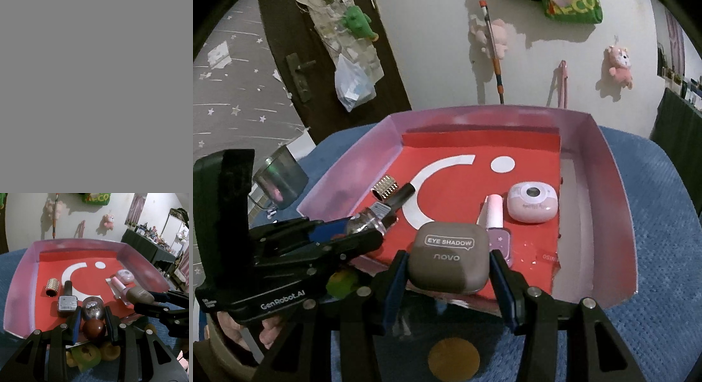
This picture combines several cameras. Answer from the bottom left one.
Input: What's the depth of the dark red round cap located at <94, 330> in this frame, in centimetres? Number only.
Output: 8.9
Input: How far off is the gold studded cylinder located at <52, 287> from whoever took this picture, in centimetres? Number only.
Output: 15.0
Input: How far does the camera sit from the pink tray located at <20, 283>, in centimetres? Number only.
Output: 11.1
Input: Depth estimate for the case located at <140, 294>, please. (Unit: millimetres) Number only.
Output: 128
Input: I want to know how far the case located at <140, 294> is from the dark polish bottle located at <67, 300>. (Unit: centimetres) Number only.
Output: 11.6
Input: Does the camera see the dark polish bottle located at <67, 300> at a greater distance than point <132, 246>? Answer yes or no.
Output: no
